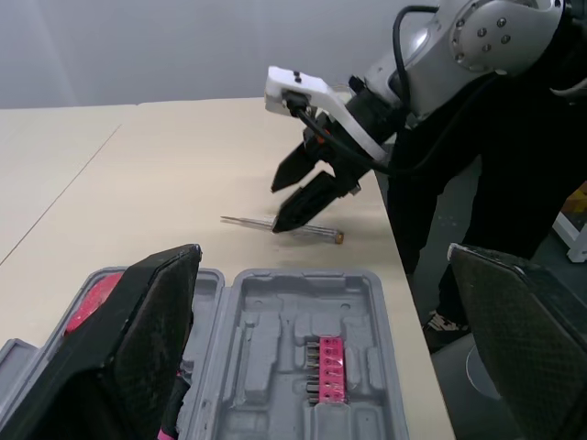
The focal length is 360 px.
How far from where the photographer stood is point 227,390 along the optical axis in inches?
9.04

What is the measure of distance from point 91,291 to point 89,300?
12mm

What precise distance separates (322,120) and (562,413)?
9.96 inches

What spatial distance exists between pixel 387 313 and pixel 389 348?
2.8 centimetres

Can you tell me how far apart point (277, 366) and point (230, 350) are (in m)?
0.034

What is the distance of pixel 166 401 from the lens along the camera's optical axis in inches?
2.92

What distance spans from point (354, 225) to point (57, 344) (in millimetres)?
271

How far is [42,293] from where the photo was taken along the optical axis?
1.036 ft

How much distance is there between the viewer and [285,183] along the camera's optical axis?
0.366 meters

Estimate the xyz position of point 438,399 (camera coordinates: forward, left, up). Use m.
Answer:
(0.236, -0.096, -0.116)

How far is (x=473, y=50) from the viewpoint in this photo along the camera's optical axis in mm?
243

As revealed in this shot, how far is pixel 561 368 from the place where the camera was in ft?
0.201

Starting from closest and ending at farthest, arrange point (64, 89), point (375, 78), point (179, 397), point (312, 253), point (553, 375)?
point (553, 375) < point (179, 397) < point (375, 78) < point (312, 253) < point (64, 89)

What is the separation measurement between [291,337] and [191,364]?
0.232 ft

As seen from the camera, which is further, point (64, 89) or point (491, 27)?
point (64, 89)

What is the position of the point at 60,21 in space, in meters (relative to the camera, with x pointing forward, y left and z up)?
(0.860, 0.555, 0.482)

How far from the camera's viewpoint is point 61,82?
0.947 m

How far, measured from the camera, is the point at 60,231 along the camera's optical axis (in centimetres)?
38.5

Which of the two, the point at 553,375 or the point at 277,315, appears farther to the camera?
the point at 277,315

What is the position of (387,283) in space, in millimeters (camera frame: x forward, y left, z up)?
(310, -81, -53)

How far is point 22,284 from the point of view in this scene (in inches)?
12.86

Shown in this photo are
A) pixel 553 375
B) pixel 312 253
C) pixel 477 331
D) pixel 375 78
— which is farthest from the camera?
pixel 312 253

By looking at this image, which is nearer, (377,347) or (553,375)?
(553,375)
